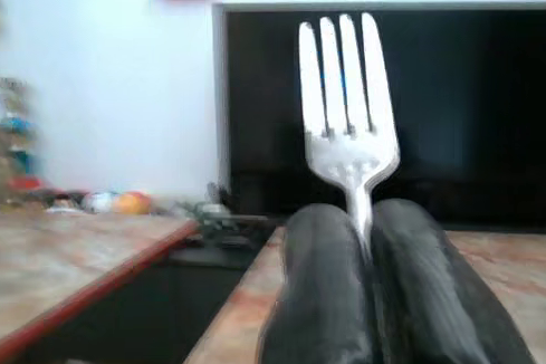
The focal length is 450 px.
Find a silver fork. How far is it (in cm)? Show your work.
Location: (352, 144)
Edges: (306, 140), (394, 128)
Apparent size = √((394 − 306)² + (140 − 128)²) = 89 px
Physical size ≈ 2.3 cm
Depth = focal length × physical size ÷ apparent size = 450 × 2.3 ÷ 89 = 11.6 cm
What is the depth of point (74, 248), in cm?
85.7
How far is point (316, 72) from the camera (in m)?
0.134
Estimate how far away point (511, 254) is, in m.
0.879
